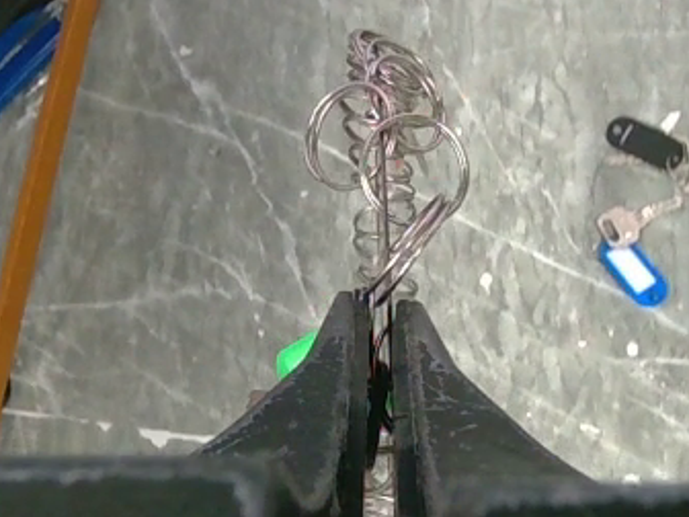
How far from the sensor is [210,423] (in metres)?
0.515

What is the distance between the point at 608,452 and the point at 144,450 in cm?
28.4

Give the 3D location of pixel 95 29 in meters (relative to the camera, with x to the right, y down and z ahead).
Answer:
(-0.182, -0.168, 0.590)

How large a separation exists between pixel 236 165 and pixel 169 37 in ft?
0.371

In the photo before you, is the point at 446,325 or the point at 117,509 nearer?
the point at 117,509

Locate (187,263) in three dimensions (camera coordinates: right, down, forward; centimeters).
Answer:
(-10.3, 0.3, 53.9)

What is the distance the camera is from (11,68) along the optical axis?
577 millimetres

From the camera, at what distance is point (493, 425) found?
8.8 cm

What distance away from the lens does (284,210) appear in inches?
20.88

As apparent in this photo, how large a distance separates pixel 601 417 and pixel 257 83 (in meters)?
0.312

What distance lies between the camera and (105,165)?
56.6 centimetres

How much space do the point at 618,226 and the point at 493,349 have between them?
106mm

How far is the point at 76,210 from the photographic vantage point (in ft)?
1.851

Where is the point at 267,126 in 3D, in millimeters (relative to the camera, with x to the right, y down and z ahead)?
(-52, -90, 544)

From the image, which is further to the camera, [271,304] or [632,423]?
[271,304]

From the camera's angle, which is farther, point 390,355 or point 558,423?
point 558,423

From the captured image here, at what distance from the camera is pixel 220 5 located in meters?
0.571

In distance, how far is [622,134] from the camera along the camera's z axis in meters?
0.486

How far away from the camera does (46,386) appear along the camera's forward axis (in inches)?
21.43

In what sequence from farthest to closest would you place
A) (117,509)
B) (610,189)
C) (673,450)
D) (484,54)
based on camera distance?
(484,54), (610,189), (673,450), (117,509)

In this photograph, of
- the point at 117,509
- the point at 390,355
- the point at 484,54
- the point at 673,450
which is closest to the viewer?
the point at 117,509

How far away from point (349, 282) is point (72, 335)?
190 mm

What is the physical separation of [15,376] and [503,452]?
529 mm
